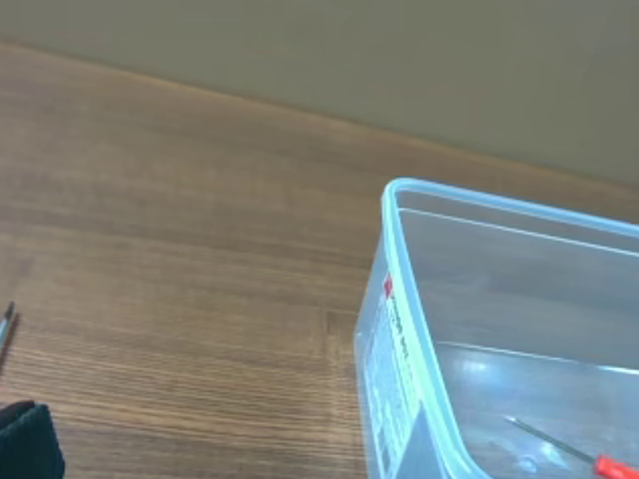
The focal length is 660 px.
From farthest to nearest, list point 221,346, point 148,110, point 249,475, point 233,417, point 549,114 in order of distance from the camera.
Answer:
point 549,114 > point 148,110 > point 221,346 > point 233,417 > point 249,475

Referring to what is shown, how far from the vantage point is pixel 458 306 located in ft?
1.23

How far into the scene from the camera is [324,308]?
387 mm

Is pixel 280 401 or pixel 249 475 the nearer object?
pixel 249 475

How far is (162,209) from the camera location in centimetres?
43.0

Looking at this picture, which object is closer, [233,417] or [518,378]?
[233,417]

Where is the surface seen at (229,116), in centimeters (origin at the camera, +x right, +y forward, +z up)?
(-7.5, 56.3, 10.6)

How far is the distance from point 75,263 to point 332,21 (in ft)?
1.05

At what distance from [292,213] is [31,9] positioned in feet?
0.97

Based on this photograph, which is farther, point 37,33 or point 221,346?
point 37,33

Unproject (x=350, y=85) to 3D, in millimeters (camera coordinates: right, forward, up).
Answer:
(30, 603, 143)

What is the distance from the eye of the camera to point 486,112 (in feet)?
2.04

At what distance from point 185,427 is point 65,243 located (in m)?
0.14

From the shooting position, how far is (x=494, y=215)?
0.34 meters

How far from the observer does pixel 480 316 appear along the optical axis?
0.38 m

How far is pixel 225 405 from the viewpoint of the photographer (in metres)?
0.31

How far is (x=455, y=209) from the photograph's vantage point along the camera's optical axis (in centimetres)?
33.8

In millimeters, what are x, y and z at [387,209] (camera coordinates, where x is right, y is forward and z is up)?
(32, 304, 14)

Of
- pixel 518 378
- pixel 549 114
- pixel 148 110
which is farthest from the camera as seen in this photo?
pixel 549 114

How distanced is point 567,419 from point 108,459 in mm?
239

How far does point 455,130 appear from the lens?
63.3 cm

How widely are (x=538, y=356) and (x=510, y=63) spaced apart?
12.23 inches

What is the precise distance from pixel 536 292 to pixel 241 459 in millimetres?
188
